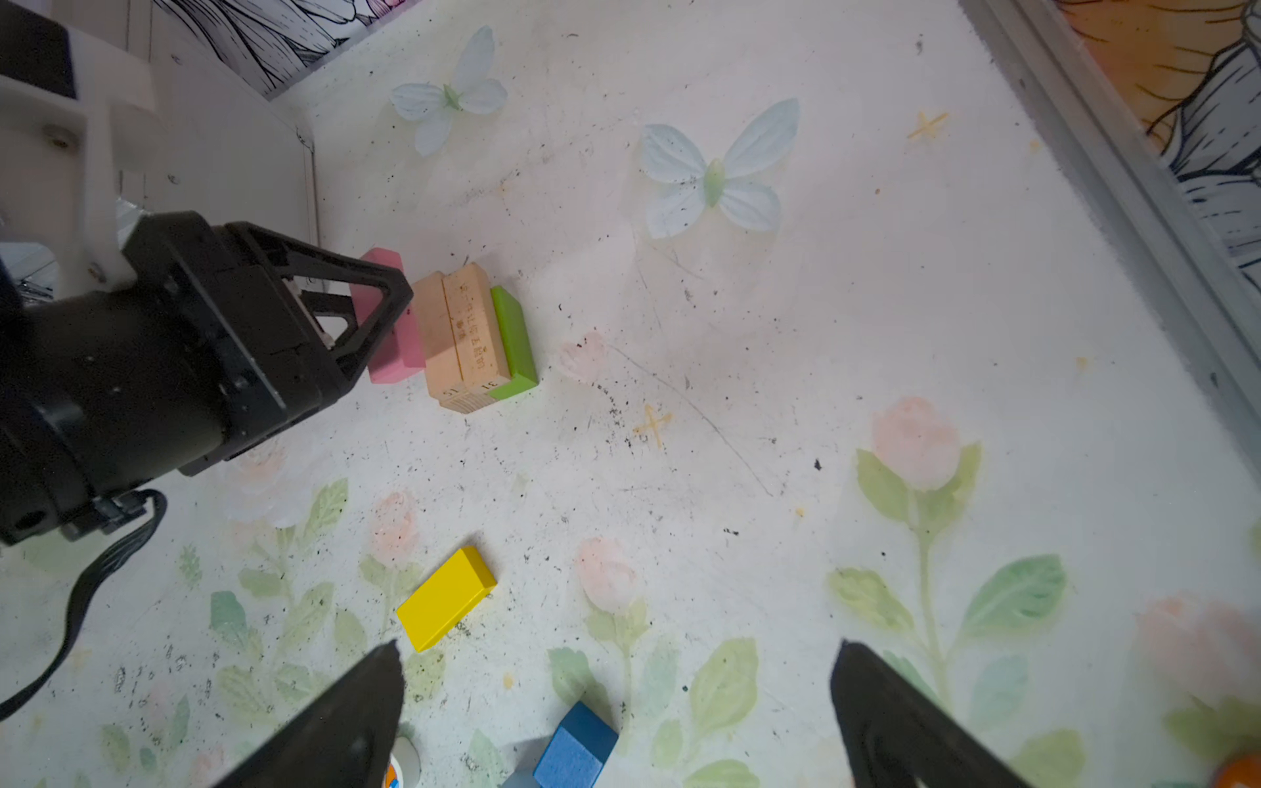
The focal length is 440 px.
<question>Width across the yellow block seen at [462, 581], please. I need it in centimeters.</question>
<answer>3.3 cm</answer>
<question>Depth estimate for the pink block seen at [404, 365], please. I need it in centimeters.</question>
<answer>23.8 cm</answer>
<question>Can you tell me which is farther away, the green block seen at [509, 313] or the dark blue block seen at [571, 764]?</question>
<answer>The green block</answer>
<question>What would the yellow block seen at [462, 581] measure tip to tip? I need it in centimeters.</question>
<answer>6.4 cm</answer>
